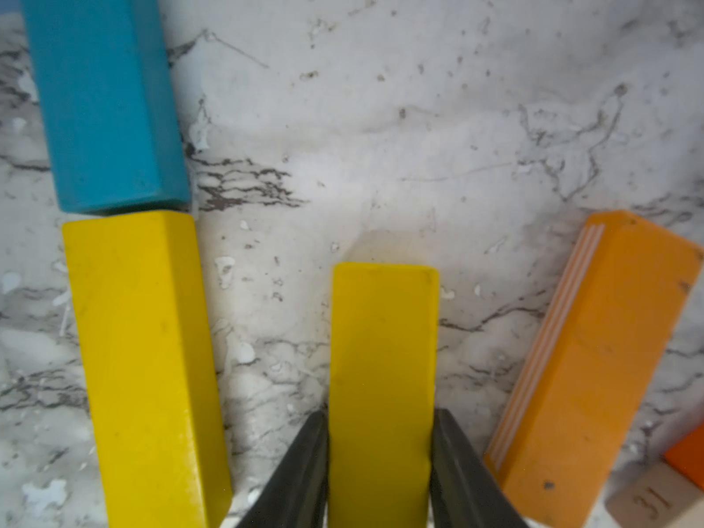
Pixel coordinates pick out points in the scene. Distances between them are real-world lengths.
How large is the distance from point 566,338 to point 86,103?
0.147 metres

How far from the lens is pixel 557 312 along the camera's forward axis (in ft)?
0.287

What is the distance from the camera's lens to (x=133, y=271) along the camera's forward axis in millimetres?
87

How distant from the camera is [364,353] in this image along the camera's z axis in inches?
3.11

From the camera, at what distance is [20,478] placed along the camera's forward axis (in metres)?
0.109

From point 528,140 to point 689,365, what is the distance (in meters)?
0.090

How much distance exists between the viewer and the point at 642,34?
0.087 meters

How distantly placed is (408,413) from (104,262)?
0.092 metres

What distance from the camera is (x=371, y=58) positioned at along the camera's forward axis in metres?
0.093

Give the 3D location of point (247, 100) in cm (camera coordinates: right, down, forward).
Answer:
(-3.3, -4.9, 9.6)

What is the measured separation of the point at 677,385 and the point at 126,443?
0.175m

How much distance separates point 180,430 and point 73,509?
0.198ft

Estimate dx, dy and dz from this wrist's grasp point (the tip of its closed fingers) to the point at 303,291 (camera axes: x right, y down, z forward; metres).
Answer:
(-0.023, -0.042, 0.003)

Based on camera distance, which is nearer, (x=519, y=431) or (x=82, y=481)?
(x=519, y=431)

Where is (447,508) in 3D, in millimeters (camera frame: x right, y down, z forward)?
(20, 46, 59)

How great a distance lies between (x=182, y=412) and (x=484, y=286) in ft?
0.320

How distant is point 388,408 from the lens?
0.261 feet

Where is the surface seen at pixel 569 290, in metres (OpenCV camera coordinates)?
(0.067, 0.008, 0.087)

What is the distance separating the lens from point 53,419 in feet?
0.351

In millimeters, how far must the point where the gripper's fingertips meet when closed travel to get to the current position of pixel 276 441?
34

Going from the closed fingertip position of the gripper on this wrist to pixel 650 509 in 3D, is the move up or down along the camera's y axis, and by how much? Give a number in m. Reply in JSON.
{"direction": "down", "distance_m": 0.023}

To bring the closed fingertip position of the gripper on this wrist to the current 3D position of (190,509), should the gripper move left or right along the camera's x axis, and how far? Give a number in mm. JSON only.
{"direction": "left", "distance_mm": 54}

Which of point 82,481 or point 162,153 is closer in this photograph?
point 162,153

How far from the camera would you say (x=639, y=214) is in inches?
3.54

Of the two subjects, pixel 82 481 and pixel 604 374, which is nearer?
pixel 604 374
